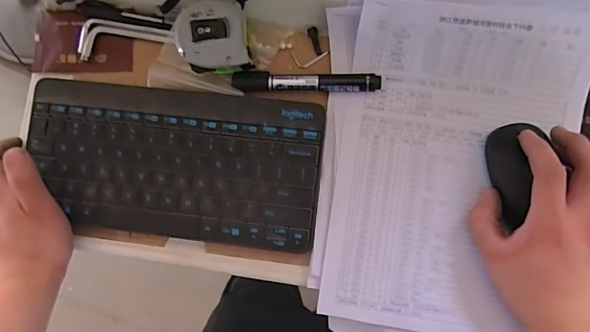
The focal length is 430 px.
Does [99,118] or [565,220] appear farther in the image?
[99,118]

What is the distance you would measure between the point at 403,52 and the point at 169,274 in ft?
3.90

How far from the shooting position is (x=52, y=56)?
444 mm

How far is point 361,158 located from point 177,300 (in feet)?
3.78

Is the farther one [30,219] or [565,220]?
[30,219]

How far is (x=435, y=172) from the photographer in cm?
39.5

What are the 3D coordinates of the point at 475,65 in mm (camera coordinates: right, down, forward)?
(164, -91, 393)

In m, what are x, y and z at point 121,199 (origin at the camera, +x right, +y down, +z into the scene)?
(-0.163, 0.032, 0.406)

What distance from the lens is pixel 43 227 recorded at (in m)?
0.38

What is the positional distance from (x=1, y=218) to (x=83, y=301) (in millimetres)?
1039

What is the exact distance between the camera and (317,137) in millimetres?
393

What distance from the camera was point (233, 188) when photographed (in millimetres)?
398

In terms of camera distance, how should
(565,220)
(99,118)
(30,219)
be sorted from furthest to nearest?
(99,118) > (30,219) > (565,220)

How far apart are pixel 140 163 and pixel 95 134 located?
0.180 feet

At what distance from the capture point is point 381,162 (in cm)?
39.8

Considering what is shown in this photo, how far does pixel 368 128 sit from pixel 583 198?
0.18m

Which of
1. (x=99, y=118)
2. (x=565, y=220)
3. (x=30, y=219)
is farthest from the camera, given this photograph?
(x=99, y=118)

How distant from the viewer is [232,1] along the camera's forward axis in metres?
0.40

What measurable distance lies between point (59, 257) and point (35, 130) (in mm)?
129

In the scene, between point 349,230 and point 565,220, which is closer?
point 565,220

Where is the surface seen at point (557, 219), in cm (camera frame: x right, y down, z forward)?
(19.7, 4.0, 32.3)

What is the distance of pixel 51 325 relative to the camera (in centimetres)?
121.4

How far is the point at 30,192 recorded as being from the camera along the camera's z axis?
14.60 inches
